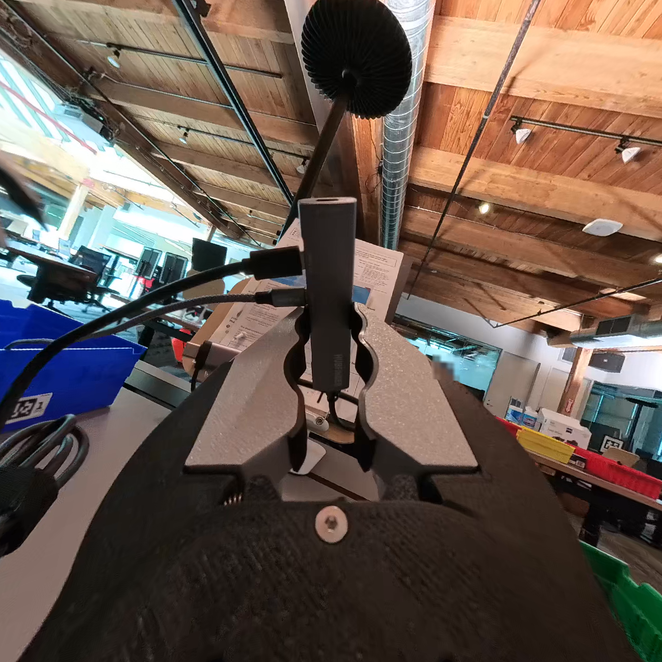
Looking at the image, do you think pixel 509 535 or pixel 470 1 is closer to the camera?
pixel 509 535

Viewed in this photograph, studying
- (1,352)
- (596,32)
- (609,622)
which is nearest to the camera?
(609,622)

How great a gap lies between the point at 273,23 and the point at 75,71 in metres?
3.387

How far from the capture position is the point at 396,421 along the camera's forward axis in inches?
2.87

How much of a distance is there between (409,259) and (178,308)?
1.974 feet

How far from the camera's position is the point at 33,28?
3296 mm

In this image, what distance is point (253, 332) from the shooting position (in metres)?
0.501

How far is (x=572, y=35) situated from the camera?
183.5 centimetres

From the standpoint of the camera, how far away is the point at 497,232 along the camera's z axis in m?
4.175

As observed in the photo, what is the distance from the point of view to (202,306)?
2081mm

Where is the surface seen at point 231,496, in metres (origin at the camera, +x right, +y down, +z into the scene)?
(-0.022, 0.036, 0.061)

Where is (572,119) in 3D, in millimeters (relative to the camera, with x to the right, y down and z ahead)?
(2057, -1807, 2369)

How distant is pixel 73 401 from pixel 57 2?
15.690ft

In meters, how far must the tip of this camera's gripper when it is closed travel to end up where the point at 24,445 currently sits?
0.290

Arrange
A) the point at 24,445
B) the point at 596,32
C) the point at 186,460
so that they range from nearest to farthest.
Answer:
the point at 186,460 < the point at 24,445 < the point at 596,32

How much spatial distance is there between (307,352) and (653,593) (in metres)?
0.452

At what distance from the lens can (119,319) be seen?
0.374 feet

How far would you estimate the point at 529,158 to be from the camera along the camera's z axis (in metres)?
2.882

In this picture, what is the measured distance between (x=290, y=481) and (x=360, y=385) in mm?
181

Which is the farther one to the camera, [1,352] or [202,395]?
[1,352]

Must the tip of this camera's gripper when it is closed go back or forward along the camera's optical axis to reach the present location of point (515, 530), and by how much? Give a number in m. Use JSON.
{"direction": "back", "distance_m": 0.100}

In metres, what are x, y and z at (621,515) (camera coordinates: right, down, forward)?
(1.511, 0.960, 1.443)

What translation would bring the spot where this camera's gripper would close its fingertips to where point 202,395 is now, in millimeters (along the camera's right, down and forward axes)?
(-37, 33, -72)

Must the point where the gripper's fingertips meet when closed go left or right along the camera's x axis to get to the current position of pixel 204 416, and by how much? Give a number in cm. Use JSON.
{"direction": "left", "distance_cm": 3.4}

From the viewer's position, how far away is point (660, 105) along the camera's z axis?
1745 millimetres

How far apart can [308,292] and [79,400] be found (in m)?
0.431

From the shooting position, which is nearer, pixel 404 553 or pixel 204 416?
pixel 404 553
